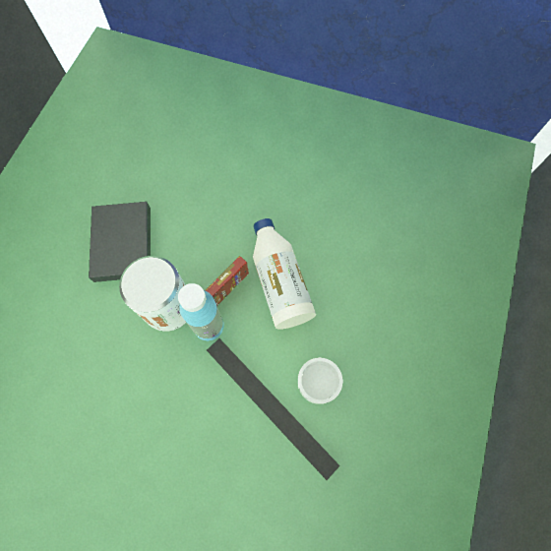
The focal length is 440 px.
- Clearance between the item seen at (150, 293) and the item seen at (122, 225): 2 centimeters
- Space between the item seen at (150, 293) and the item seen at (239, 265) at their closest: 2 centimeters
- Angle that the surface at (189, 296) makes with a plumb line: 90 degrees
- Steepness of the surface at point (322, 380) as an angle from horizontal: 0 degrees
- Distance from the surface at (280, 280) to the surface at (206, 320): 12 centimeters
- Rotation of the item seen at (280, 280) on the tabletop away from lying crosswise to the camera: 72 degrees
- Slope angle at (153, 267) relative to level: 0 degrees
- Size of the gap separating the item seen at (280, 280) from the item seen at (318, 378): 6 centimeters
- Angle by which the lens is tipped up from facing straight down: 20 degrees
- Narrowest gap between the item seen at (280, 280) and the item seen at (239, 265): 1 centimeter
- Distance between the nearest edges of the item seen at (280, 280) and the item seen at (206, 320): 7 centimeters
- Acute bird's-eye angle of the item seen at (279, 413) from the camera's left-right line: 46 degrees
